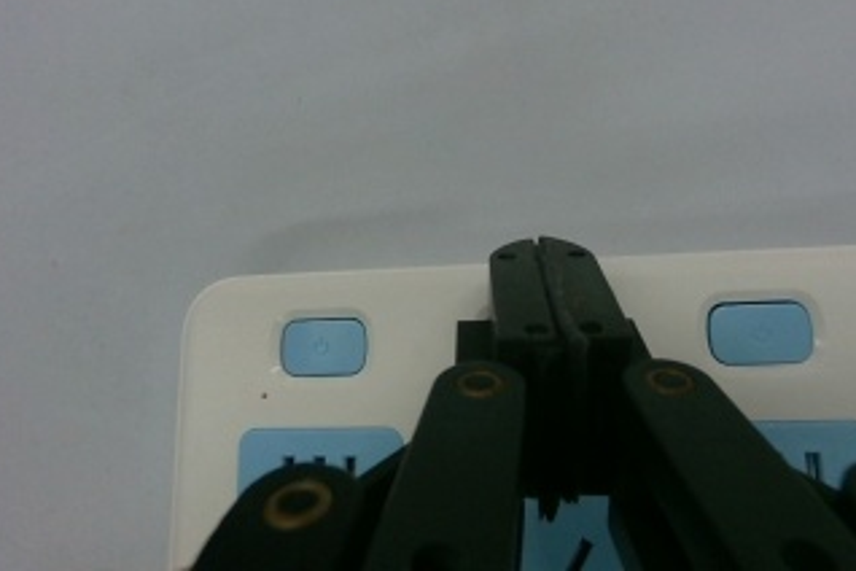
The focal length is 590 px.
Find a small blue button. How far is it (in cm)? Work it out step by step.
Location: (324, 343)
Edge pixels: (283, 347), (364, 347)
Apparent span = 364 - 283 = 81 px
Physical span: about 1.7 cm
Distance = focal length * physical span / apparent span = 590 * 1.7 / 81 = 12.4 cm
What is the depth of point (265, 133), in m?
0.161
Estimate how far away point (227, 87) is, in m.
0.165
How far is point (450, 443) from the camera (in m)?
0.061
